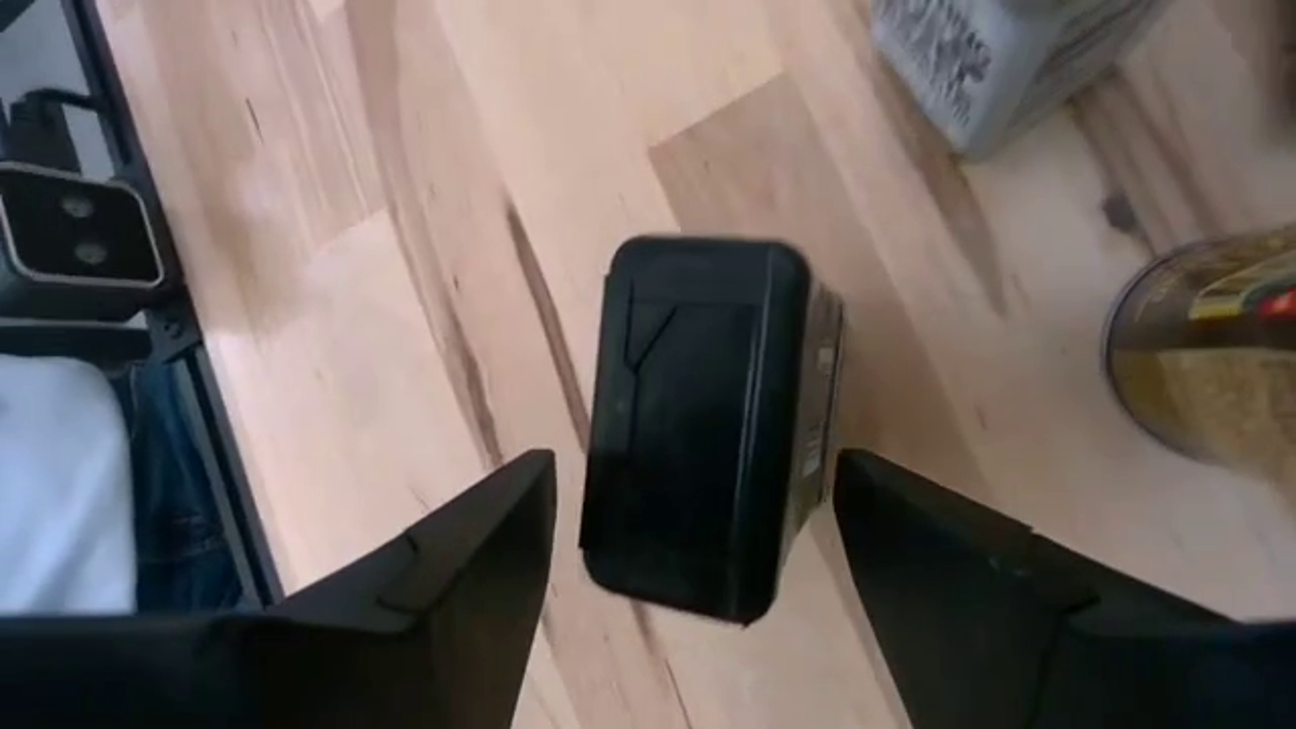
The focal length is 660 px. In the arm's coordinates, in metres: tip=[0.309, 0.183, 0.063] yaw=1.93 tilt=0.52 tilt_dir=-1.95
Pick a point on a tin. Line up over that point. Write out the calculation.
Tin: pixel (689, 424)
Where the gripper would land: (708, 476)
Offset right in the picture: about 0.003 m
Offset up in the picture: about 0.011 m
Picture right, in the arm's axes = (cos(yaw), sin(yaw)) = (cos(1.93), sin(1.93)) = (-0.352, 0.936)
Picture up, in the arm's axes = (-sin(yaw), cos(yaw)) = (-0.936, -0.352)
Move = offset right * picture right + offset up * picture up = 0.003 * (-0.352, 0.936) + 0.011 * (-0.936, -0.352) = (-0.011, -0.001) m
Target = tip + move = (0.309, 0.183) + (-0.011, -0.001) = (0.298, 0.182) m
Length of the move = sqrt((-0.011)^2 + (-0.001)^2) = 0.011 m
Lined up already (within 0.02 m)? 0.011 < 0.02, so yes
